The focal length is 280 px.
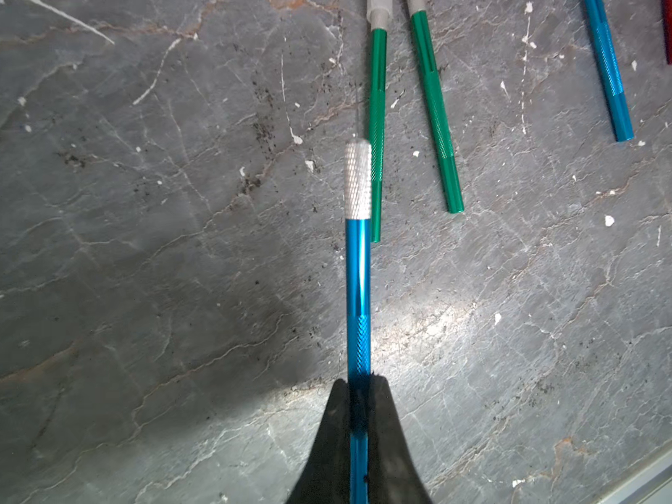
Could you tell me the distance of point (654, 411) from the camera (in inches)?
6.89

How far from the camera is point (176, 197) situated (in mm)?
126

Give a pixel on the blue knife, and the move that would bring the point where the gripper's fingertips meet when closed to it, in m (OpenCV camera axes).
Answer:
[358,283], offset (-0.002, -0.038, -0.014)

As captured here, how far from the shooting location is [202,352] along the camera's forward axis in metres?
0.130

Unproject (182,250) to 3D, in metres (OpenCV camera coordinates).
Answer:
(-0.065, -0.001, 0.127)

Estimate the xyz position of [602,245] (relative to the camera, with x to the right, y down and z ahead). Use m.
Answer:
(0.169, -0.004, 0.164)

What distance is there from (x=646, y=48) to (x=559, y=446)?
0.247 m

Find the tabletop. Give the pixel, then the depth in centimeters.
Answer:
[133, 261], 12.5 centimeters

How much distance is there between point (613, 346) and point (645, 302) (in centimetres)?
3.7

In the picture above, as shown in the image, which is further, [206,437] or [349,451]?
[206,437]

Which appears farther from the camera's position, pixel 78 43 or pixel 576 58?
pixel 576 58

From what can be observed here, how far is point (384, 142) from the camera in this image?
13.9 centimetres

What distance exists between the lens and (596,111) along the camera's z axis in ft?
0.524

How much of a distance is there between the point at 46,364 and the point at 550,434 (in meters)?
0.251

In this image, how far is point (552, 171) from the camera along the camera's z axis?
0.511ft

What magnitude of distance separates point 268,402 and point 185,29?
0.518ft

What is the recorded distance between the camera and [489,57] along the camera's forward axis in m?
0.147

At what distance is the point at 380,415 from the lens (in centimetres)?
7.7

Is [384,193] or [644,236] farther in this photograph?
[644,236]
